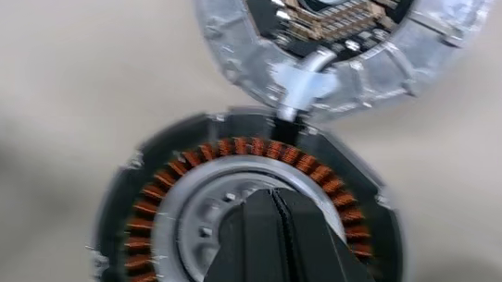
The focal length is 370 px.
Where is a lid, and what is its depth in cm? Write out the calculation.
Position in the image: (331, 29)
Edges: (203, 29), (477, 29)
Apparent size = 477 - 203 = 274 px
True size ~ 8.5 cm
Distance from the camera = focal length * true size / apparent size = 370 * 8.5 / 274 = 11.5 cm
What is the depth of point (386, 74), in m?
0.119
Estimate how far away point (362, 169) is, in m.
0.121
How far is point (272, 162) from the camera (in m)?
0.126
